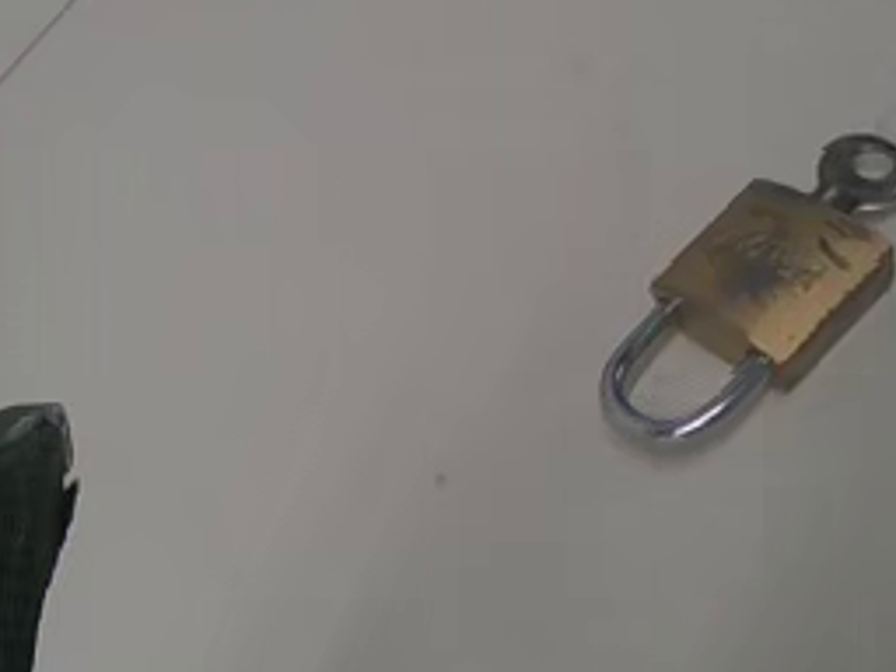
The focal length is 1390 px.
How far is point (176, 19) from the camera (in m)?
0.282
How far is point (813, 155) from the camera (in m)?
0.204
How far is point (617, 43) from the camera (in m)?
0.230
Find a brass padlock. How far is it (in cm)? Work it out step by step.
Pixel: (789, 264)
Endpoints: (702, 231), (823, 353)
Apparent span = sqrt((823 - 702)**2 + (353 - 231)**2) = 172 px
Real span ~ 2.4 cm
Depth = focal length * real span / apparent span = 1390 * 2.4 / 172 = 19.4 cm
